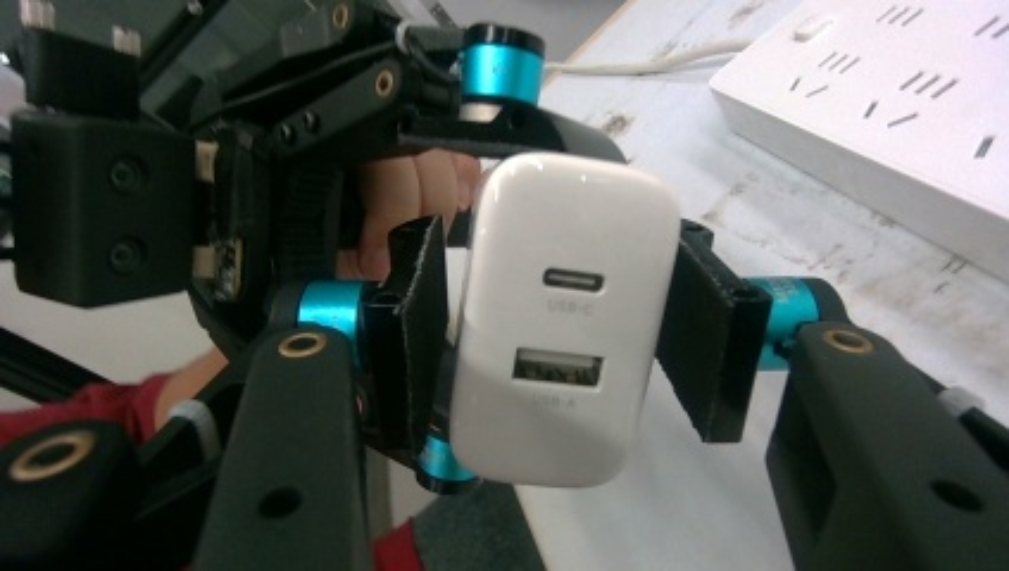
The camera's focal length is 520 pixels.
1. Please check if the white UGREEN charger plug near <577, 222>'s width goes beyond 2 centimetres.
yep
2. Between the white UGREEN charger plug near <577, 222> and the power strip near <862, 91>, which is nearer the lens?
the white UGREEN charger plug
